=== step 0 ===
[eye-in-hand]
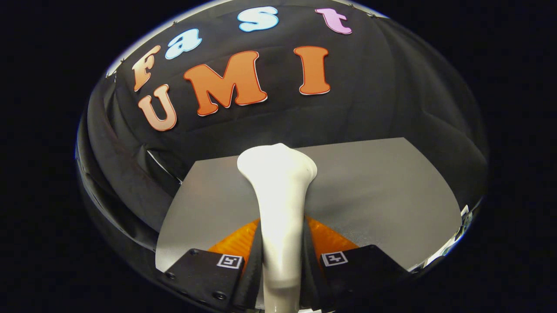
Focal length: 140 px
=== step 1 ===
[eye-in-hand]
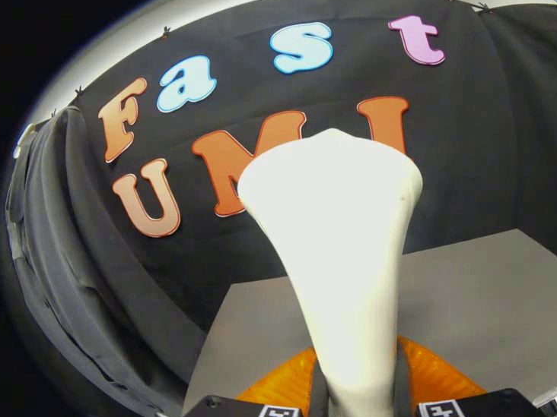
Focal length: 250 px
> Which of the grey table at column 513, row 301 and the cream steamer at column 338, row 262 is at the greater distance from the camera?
the grey table
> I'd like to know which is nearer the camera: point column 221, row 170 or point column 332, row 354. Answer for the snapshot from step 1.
point column 332, row 354
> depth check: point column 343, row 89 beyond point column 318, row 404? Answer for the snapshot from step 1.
yes
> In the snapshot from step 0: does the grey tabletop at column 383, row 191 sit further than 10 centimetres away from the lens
yes
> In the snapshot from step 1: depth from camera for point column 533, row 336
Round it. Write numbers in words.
twelve centimetres
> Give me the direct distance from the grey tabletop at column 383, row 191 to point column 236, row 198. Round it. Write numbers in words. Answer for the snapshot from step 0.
twenty-three centimetres
